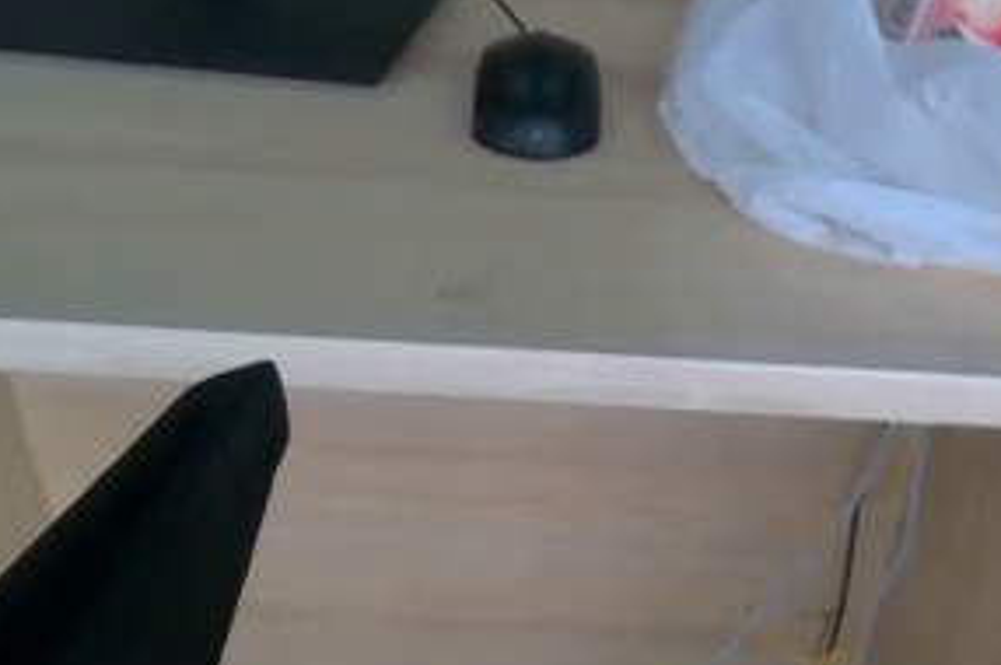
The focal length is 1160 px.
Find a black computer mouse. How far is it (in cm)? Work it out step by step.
Position in the image: (540, 71)
Opposite edges: (477, 96), (600, 96)
Size in the image = 600 - 477 = 123 px
Physical size ≈ 4.9 cm
Depth = focal length · physical size / size in the image = 1160 · 4.9 / 123 = 46.2 cm
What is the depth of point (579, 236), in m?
0.404
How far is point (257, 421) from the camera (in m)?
0.122
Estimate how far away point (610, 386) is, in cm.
35.2
